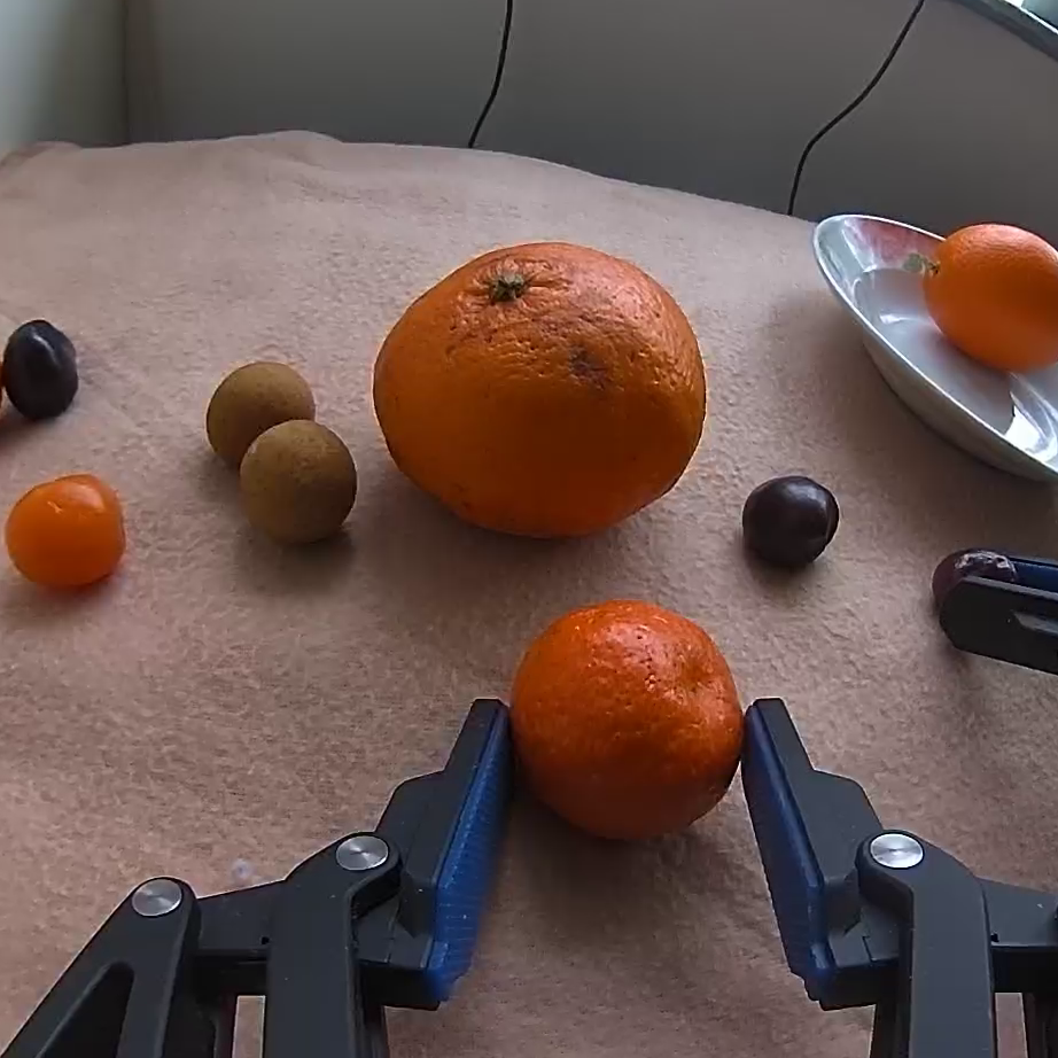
(1) Any idea how wide the dark purple grape at x=792, y=516 is, in mm? Number only.
Solution: 22
(2) the depth at the big orange at x=543, y=387, in mm? Number only.
Solution: 125
